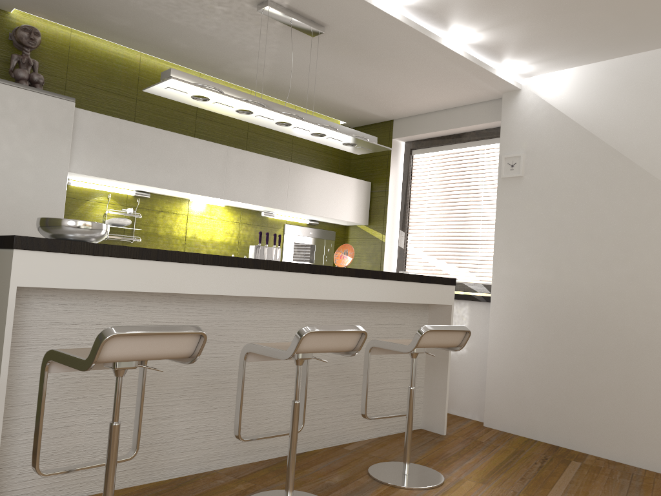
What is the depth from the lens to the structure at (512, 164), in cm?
451.1
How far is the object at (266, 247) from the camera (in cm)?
508.1
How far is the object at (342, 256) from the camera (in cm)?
411.0
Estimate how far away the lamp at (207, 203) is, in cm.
484.0
